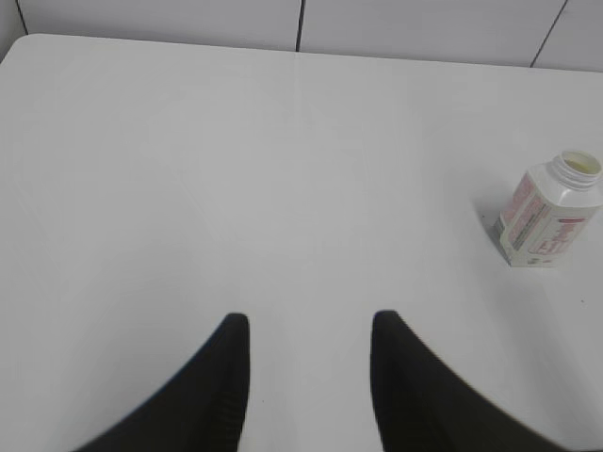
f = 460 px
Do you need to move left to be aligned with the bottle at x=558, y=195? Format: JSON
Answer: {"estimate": false}
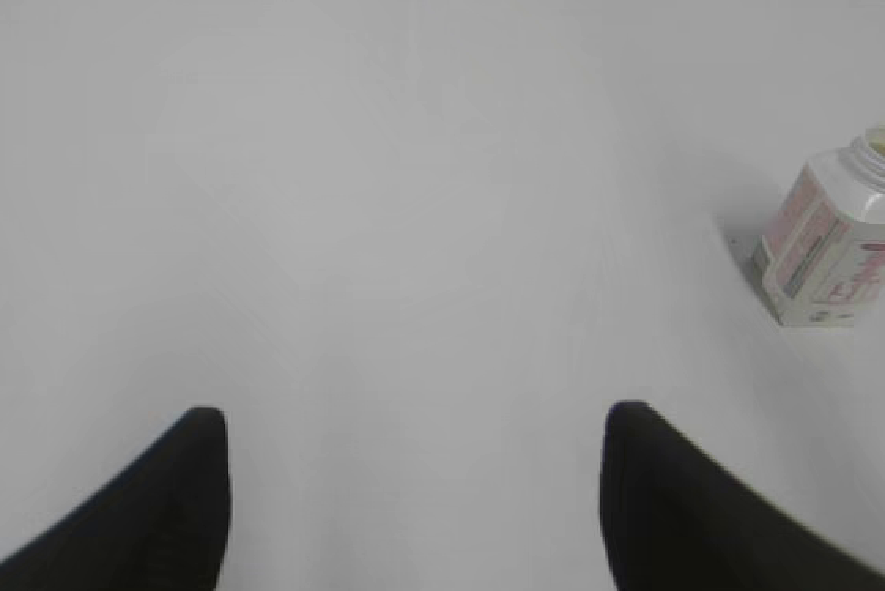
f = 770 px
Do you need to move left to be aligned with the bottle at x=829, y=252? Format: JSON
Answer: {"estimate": false}
